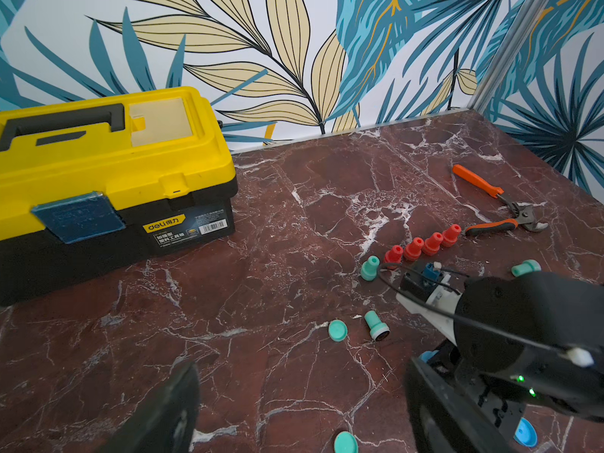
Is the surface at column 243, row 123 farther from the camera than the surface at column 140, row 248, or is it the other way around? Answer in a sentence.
I'd go with the surface at column 243, row 123.
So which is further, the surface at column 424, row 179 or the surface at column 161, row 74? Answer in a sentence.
That would be the surface at column 424, row 179.
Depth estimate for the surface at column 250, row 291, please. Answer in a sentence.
The camera is 39.1 centimetres from the surface at column 250, row 291.
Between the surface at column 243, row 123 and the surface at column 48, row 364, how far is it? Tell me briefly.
About 49.4 centimetres.
